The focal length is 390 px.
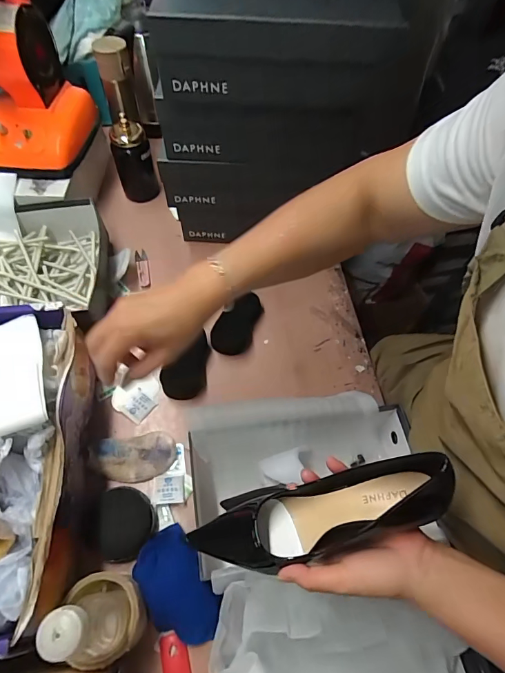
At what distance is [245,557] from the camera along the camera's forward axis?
0.353 m

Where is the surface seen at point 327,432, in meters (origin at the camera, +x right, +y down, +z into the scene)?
(0.104, 0.135, 0.540)

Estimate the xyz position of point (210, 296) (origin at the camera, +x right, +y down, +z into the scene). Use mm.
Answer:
(-39, -37, 375)

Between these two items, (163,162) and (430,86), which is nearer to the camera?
(163,162)

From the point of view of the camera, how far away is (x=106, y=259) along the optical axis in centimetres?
75.2

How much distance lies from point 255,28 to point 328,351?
45.6cm

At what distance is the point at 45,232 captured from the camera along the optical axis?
77.6 centimetres

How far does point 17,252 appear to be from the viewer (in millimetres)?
716

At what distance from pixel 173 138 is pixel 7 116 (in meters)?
0.334

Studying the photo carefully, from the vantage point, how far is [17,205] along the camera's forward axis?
0.726 meters

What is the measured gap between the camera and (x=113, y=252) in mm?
808

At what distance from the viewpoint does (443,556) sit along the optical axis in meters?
0.310

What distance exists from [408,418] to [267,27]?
51.4cm

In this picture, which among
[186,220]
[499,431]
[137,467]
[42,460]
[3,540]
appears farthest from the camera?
[186,220]

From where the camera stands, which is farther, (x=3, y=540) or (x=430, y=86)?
(x=430, y=86)

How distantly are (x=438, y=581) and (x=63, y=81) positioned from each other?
94.9 cm

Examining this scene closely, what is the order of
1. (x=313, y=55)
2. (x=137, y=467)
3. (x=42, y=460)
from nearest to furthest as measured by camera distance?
(x=42, y=460)
(x=313, y=55)
(x=137, y=467)

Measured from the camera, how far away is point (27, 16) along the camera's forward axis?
2.160 ft

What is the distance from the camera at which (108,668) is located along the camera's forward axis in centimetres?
39.0

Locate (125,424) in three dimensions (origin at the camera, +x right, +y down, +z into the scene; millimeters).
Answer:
(-201, 141, 614)

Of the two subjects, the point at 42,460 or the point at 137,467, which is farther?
the point at 137,467

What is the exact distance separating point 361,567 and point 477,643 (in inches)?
3.75

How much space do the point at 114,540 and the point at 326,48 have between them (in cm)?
71.5
